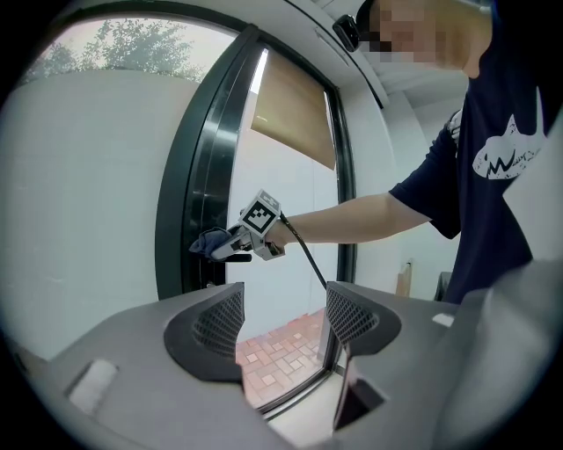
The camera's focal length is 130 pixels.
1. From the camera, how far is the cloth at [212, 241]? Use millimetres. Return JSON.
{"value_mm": 298}
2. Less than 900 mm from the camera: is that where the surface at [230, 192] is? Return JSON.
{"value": true}
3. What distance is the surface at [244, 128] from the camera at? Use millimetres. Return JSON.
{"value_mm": 447}
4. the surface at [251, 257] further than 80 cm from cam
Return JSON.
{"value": false}
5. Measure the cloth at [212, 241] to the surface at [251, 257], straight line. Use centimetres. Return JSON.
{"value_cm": 12.3}
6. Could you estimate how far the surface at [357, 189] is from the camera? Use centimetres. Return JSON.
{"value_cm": 84.0}
